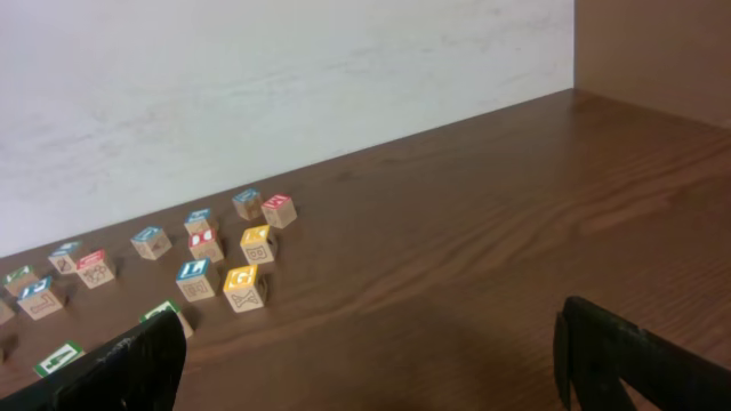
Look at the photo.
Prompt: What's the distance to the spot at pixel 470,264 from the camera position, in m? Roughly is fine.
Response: 0.35 m

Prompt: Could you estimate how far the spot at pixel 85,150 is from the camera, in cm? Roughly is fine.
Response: 54 cm

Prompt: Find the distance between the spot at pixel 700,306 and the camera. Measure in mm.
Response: 266 mm

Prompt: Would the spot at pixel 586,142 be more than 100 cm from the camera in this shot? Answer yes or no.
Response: no

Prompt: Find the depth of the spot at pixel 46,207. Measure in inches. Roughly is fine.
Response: 22 in

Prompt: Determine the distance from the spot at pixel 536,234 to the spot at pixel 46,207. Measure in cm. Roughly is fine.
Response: 68 cm

